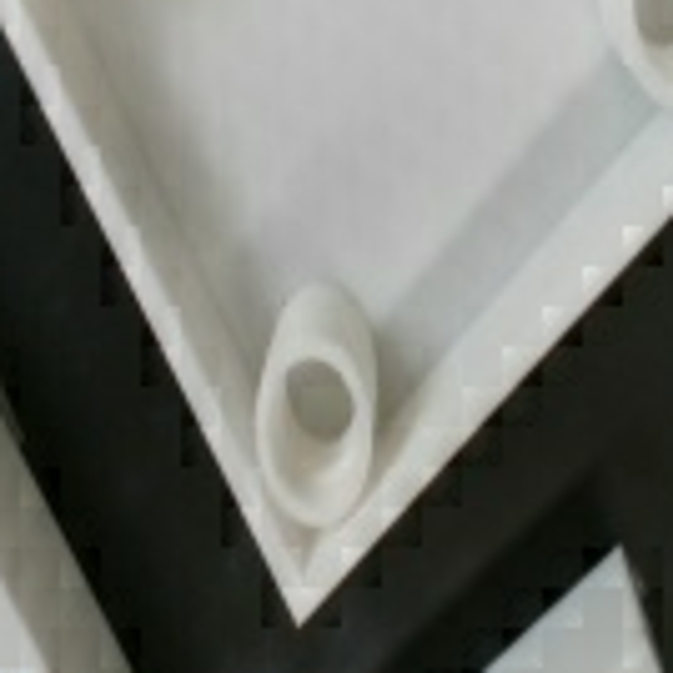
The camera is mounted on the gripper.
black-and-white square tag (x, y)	not in this picture
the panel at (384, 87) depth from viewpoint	22.6 cm
